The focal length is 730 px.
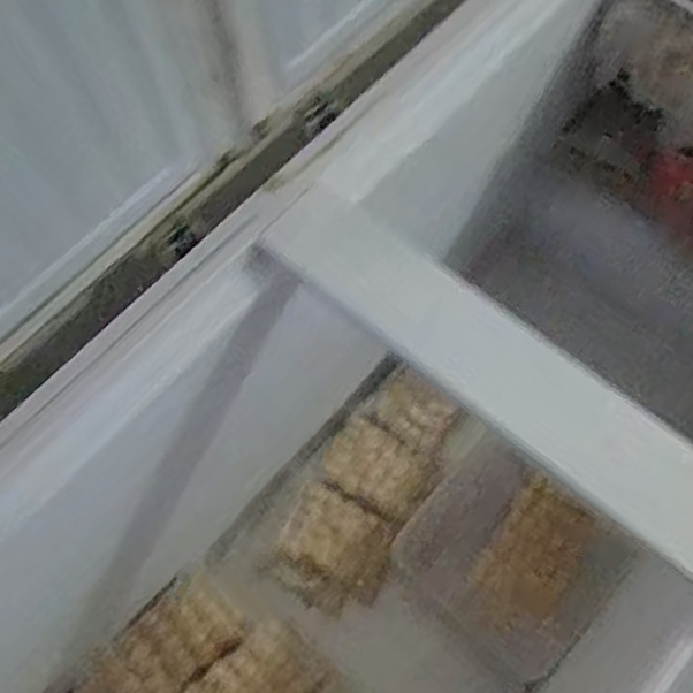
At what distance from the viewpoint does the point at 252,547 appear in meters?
1.221

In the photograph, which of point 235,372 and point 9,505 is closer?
point 9,505

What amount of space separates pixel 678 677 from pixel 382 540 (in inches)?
18.37

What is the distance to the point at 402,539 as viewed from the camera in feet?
3.963

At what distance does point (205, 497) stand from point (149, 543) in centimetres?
11.3

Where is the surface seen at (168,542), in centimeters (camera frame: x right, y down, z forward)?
(-29.0, 32.0, 118.9)

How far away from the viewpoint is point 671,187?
113.0cm

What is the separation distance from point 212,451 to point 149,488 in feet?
0.382

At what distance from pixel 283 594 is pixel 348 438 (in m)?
0.282

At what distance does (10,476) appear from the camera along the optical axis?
1.086 m

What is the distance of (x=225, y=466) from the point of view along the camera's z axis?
1.226m

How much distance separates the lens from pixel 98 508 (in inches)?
45.78

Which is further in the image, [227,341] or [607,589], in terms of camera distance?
[227,341]

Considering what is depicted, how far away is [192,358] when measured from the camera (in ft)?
3.893

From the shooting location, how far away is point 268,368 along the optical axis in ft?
4.047

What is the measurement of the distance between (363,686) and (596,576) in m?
0.390

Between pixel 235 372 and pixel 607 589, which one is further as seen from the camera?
pixel 235 372

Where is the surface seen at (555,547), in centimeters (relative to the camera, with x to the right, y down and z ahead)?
(31.1, 29.9, 108.5)

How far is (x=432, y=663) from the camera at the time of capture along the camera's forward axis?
3.853ft

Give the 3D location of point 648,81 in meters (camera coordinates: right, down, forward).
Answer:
(0.398, -0.349, 0.960)

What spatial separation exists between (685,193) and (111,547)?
1052mm
